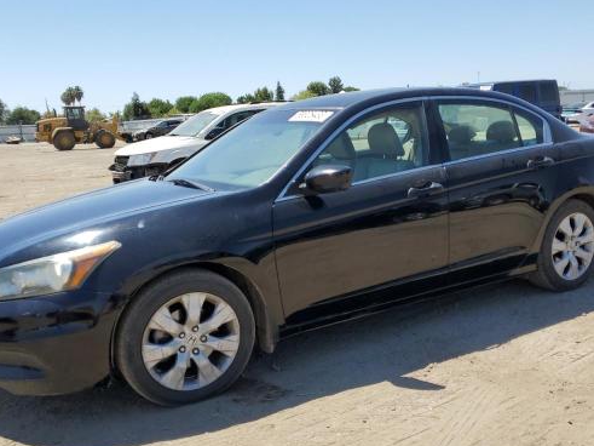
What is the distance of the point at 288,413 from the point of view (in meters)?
3.32

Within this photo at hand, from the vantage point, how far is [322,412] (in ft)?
10.9

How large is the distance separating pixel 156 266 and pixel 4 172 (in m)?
21.0

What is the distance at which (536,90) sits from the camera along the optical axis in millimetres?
19885

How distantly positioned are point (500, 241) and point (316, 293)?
1.57 meters

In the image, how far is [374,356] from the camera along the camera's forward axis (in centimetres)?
397

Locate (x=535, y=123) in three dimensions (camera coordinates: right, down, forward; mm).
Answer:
(1836, -768, 4935)

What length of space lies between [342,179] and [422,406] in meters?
1.33

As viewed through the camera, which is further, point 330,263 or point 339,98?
point 339,98

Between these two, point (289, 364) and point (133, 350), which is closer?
point (133, 350)

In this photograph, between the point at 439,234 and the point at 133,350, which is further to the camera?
the point at 439,234

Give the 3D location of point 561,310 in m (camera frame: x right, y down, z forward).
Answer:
(1.93, 0.64, 4.61)

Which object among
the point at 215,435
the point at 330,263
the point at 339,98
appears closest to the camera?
the point at 215,435

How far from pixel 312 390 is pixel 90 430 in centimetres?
120

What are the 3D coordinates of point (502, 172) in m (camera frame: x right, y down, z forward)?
(1.47, -0.36, 4.57)

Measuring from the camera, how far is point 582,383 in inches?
137

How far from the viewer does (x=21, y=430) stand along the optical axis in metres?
3.31

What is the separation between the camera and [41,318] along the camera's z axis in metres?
3.12

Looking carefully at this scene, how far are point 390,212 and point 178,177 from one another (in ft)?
4.93

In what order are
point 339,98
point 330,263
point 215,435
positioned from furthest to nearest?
point 339,98, point 330,263, point 215,435

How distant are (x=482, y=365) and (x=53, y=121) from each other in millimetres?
42000

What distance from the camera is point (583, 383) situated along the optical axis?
137 inches

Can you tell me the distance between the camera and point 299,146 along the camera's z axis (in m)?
4.01
